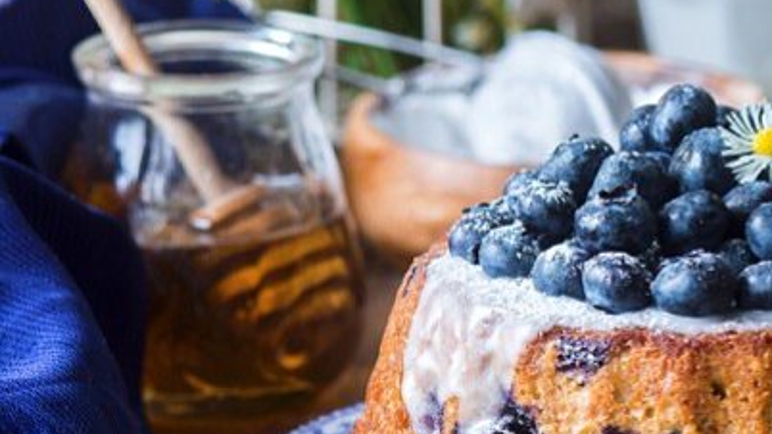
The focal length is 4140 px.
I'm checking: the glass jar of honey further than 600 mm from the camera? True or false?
True

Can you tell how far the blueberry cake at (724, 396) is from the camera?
991 mm

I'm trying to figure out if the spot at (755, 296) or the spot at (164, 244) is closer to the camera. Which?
The spot at (755, 296)

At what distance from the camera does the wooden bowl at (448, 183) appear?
1261 mm

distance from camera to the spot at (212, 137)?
1179 mm

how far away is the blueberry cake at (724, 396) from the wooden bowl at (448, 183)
286 mm

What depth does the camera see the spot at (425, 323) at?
1032 mm

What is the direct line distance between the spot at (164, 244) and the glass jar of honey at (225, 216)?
20 mm

